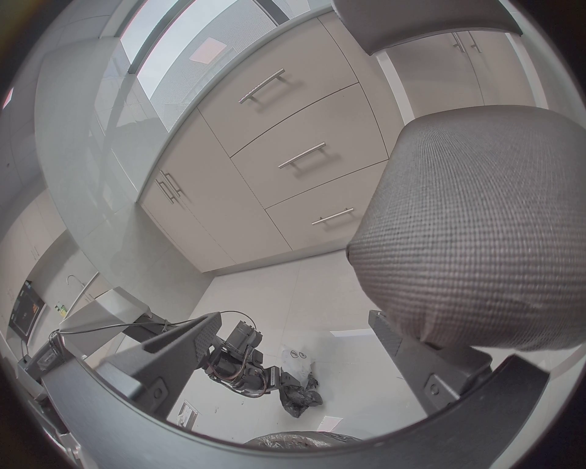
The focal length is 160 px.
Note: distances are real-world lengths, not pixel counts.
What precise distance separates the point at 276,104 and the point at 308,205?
1.082ft

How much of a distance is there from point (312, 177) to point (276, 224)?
0.240 metres

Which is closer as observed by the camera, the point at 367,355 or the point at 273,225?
the point at 367,355

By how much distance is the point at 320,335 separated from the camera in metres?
0.443

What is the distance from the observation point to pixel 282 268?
2.688 feet

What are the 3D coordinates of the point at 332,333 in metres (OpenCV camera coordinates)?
(0.121, 0.302, 0.431)

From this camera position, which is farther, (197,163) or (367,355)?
(197,163)

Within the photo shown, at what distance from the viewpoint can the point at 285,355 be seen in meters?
0.366

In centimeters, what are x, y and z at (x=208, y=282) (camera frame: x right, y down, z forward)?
(-63.4, 35.8, 107.7)

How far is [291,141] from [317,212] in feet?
0.827

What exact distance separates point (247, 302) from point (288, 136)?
72.8cm

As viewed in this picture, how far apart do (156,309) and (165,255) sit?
342 millimetres

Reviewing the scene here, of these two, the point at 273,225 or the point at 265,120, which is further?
the point at 273,225

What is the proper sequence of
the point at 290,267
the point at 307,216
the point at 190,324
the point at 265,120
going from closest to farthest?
the point at 190,324
the point at 265,120
the point at 307,216
the point at 290,267

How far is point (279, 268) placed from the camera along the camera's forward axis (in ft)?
2.735

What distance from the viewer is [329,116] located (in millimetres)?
355

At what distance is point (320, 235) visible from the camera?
0.612 m

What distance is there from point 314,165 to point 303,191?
0.095m

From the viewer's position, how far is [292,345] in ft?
1.502

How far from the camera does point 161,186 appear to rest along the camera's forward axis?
62.0cm

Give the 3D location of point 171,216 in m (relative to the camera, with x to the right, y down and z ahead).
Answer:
(-0.674, -0.104, 0.747)

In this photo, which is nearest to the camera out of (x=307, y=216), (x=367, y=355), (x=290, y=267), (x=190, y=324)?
(x=190, y=324)

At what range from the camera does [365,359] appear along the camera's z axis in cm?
32.4
